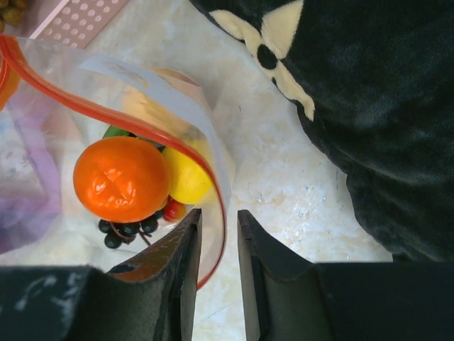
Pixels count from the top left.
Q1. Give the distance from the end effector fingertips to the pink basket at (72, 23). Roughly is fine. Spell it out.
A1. thirty centimetres

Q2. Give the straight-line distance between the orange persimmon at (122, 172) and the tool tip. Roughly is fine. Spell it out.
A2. eleven centimetres

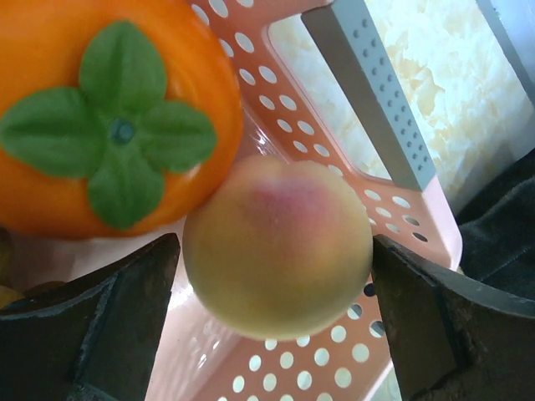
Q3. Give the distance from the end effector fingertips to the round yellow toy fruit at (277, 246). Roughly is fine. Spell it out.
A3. five centimetres

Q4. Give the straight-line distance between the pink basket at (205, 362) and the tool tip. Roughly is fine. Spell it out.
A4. eleven centimetres

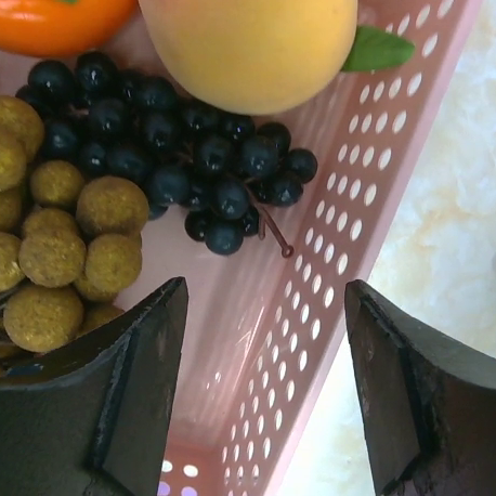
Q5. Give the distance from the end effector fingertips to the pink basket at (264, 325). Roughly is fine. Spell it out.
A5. nine centimetres

